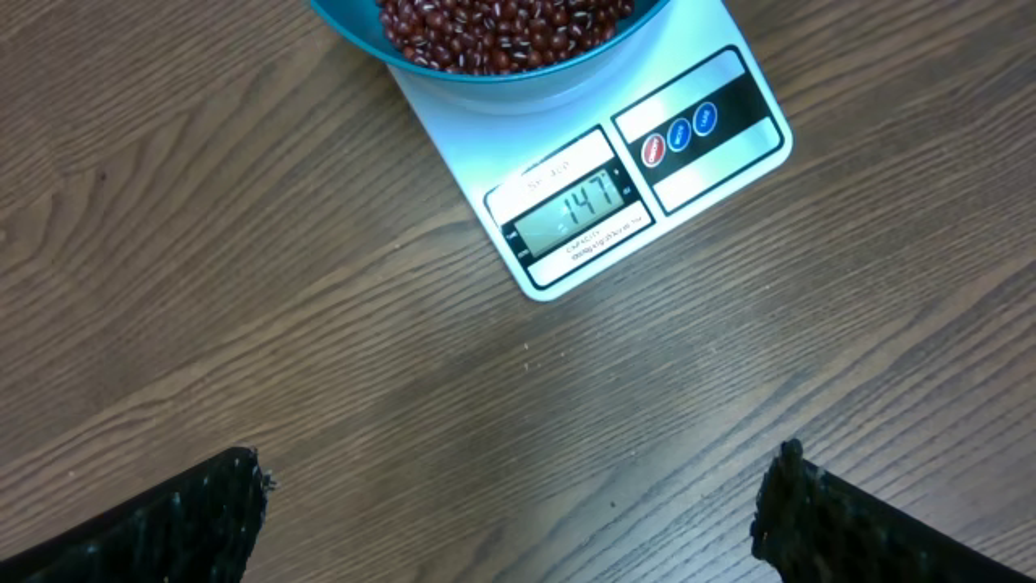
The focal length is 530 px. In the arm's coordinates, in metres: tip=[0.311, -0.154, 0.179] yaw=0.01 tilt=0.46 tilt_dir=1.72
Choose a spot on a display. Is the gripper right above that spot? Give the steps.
Display: pixel (577, 209)
Going straight down, the gripper lands at: (541, 355)
Error right in the picture ≈ 0.017 m
Error up in the picture ≈ 0.074 m
Picture right, in the arm's axes = (cos(yaw), sin(yaw)) = (cos(0.01), sin(0.01)) = (1.000, 0.010)
Picture up, in the arm's axes = (-sin(yaw), cos(yaw)) = (-0.010, 1.000)
Move = error right × picture right + error up × picture up = 0.017 × (1.000, 0.010) + 0.074 × (-0.010, 1.000) = (0.016, 0.074) m
Target = tip + move = (0.311, -0.154) + (0.016, 0.074) = (0.327, -0.080) m
Length of the move = √(0.016² + 0.074²) = 0.076 m
Lined up (within 0.02 m)? 0.076 ≥ 0.02, so no
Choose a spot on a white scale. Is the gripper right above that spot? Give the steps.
White scale: pixel (585, 175)
Going straight down, the gripper lands at: (541, 355)
Error right in the picture ≈ 0.021 m
Error up in the picture ≈ 0.091 m
Picture right, in the arm's axes = (cos(yaw), sin(yaw)) = (cos(0.01), sin(0.01)) = (1.000, 0.010)
Picture up, in the arm's axes = (-sin(yaw), cos(yaw)) = (-0.010, 1.000)
Move = error right × picture right + error up × picture up = 0.021 × (1.000, 0.010) + 0.091 × (-0.010, 1.000) = (0.020, 0.091) m
Target = tip + move = (0.311, -0.154) + (0.020, 0.091) = (0.331, -0.063) m
Length of the move = √(0.020² + 0.091²) = 0.093 m
Lined up (within 0.02 m)? 0.093 ≥ 0.02, so no
